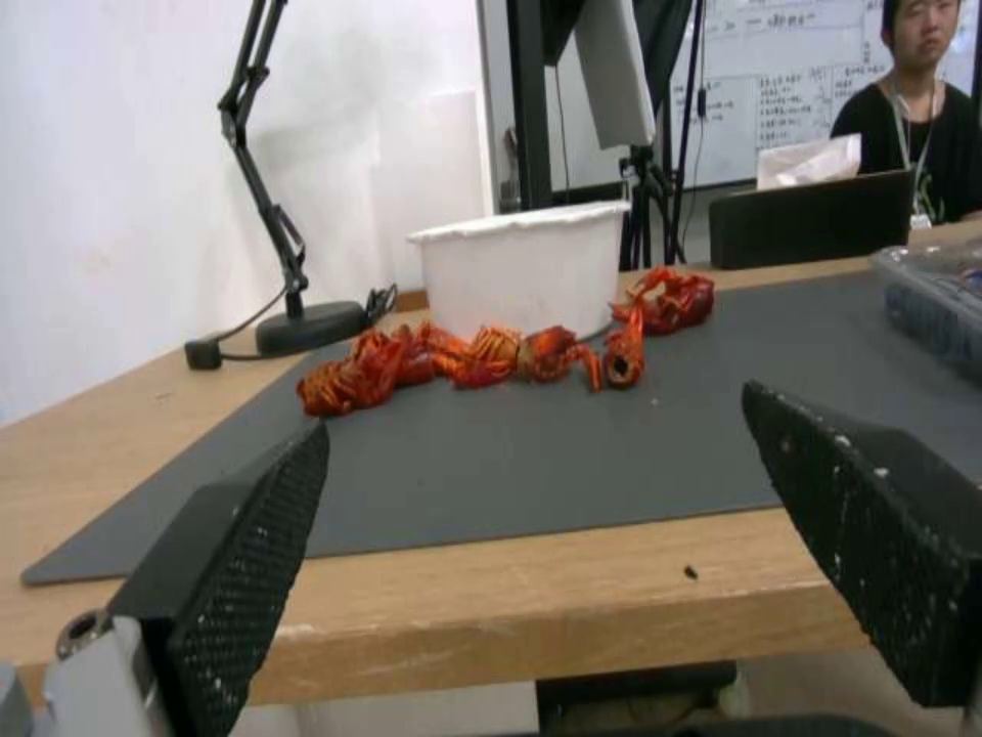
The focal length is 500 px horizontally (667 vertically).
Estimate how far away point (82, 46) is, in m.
0.761
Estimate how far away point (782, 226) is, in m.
0.661
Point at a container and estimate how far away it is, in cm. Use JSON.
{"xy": [537, 269], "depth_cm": 42.0}
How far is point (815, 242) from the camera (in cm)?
65.6
